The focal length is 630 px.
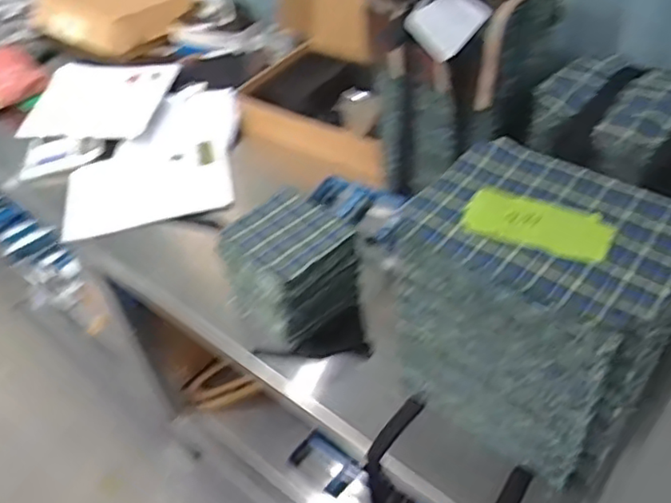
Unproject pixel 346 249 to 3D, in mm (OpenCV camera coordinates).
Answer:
(14, -3, 839)

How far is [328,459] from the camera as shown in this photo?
4.475ft

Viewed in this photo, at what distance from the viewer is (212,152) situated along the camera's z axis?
1.24 metres

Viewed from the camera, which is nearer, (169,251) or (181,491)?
(169,251)

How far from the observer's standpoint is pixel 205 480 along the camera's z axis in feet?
5.04

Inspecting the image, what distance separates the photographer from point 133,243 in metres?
1.12

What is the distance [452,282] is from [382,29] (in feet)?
1.36

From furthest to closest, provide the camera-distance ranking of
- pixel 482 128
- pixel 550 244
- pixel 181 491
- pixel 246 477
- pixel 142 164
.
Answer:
pixel 181 491 > pixel 246 477 > pixel 142 164 > pixel 482 128 > pixel 550 244

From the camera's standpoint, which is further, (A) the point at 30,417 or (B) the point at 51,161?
(A) the point at 30,417

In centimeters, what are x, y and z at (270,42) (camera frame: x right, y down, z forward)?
(-15.9, -51.0, 152.4)

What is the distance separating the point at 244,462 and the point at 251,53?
951mm

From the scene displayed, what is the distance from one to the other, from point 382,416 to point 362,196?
1.403 ft

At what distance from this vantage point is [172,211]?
1.17 metres

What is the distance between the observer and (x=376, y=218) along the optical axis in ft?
3.50

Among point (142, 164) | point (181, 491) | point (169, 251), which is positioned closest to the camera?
point (169, 251)

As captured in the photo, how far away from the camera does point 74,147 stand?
50.81 inches

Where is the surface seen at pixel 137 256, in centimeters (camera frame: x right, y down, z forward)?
(-35.8, 0.9, 113.1)

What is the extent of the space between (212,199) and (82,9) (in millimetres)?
912

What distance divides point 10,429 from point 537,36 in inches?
64.94

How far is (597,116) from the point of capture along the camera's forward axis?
29.73 inches

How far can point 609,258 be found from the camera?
583 millimetres

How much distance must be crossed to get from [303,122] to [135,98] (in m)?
0.39

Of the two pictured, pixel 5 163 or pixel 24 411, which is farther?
pixel 24 411
